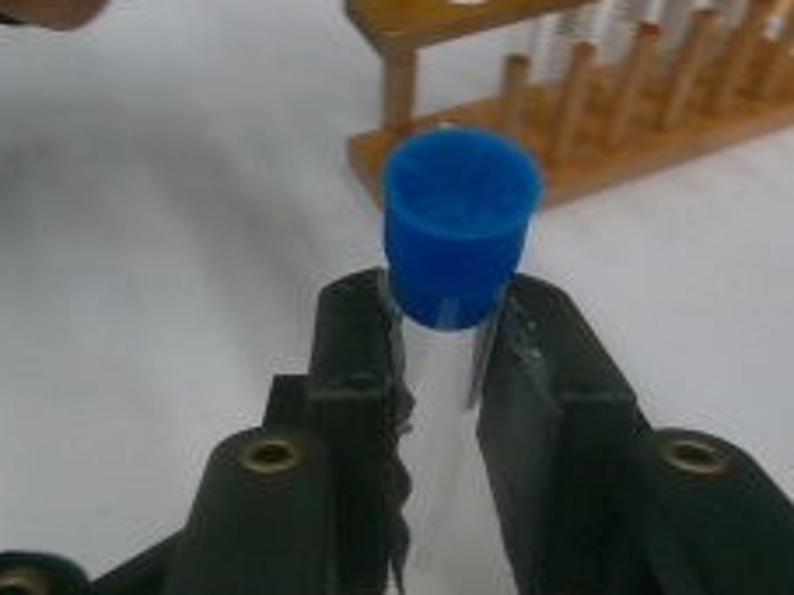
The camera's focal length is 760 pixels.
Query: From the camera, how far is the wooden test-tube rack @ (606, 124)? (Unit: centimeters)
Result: 33 centimeters
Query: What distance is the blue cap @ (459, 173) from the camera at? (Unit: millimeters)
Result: 68 millimeters
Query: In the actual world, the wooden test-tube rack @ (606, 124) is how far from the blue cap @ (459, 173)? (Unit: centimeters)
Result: 29 centimeters
